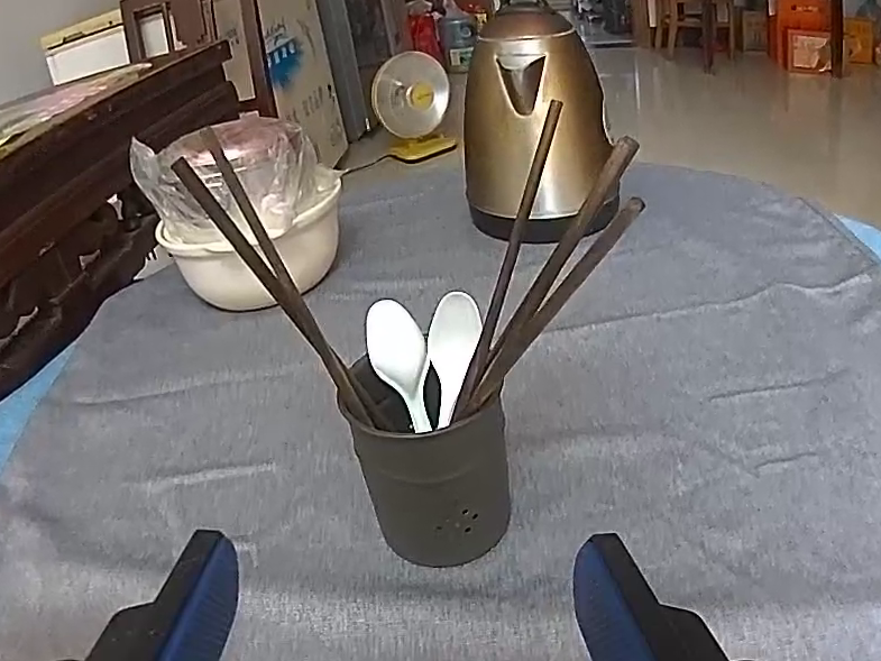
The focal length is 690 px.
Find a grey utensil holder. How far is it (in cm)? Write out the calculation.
Pixel: (441, 498)
Edges: (369, 493), (508, 477)
Apparent size = sqrt((508 - 369)^2 + (493 - 477)^2) = 140 px
Real size ≈ 7.1 cm
Depth = focal length * real size / apparent size = 690 * 7.1 / 140 = 35.0 cm
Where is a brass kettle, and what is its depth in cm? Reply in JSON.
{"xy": [529, 63], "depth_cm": 56.3}
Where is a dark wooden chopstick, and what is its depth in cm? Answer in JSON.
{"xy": [473, 372], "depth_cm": 32.7}
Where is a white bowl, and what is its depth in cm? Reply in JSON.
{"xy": [217, 271], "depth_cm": 59.8}
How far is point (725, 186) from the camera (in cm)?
69.7
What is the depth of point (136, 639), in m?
0.09
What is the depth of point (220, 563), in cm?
11.4
